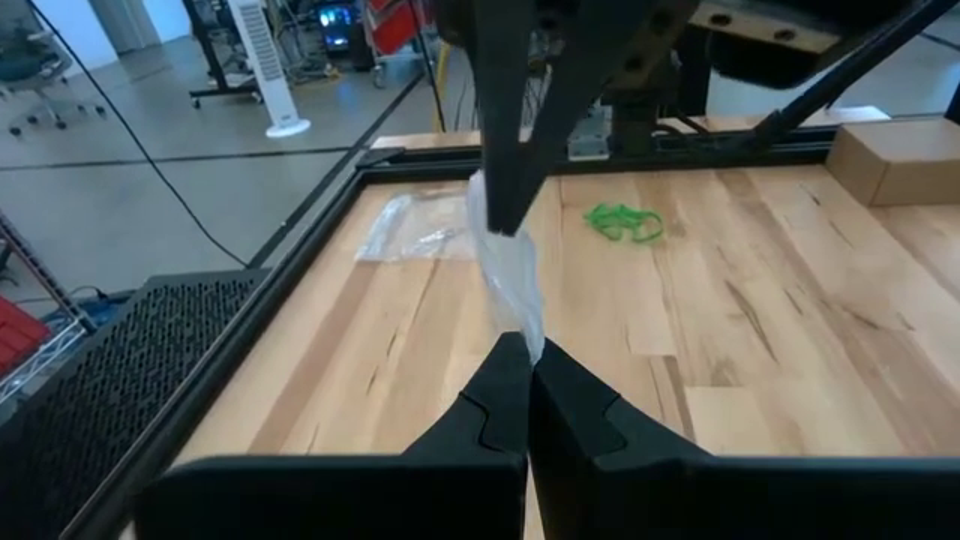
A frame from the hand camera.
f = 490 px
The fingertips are 8.0 inches off the table.
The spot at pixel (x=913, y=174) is 1.4 inches above the table.
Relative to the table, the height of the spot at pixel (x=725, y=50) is 9.4 inches.
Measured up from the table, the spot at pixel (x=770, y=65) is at 9.1 inches.
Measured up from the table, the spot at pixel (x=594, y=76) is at 9.7 inches.
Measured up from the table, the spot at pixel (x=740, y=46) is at 9.4 inches.
